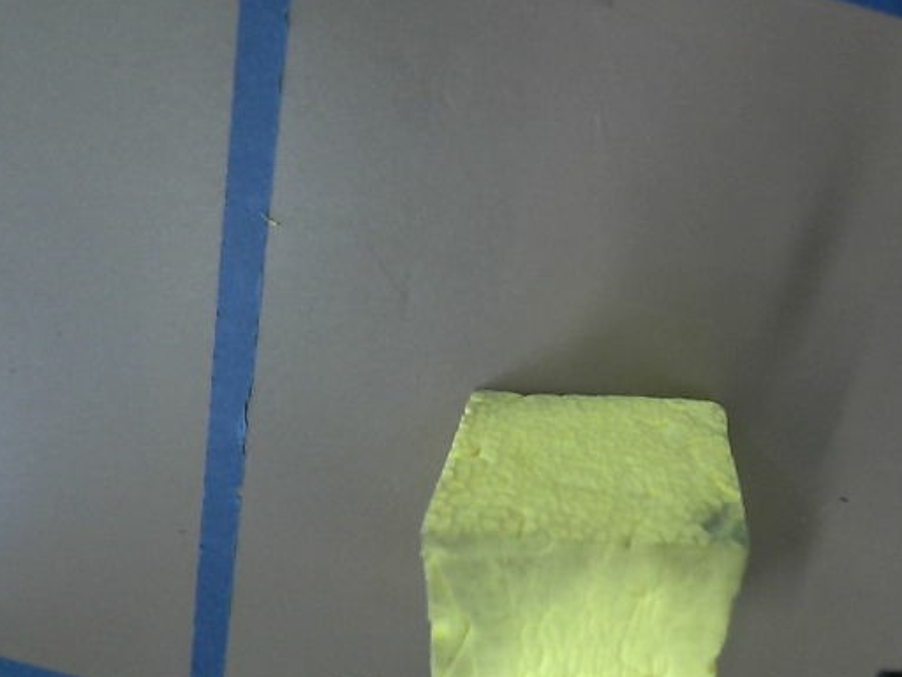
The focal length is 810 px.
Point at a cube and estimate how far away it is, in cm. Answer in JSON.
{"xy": [584, 531], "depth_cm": 14.1}
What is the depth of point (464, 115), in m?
0.166
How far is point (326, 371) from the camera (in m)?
0.194
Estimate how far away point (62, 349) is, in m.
0.196
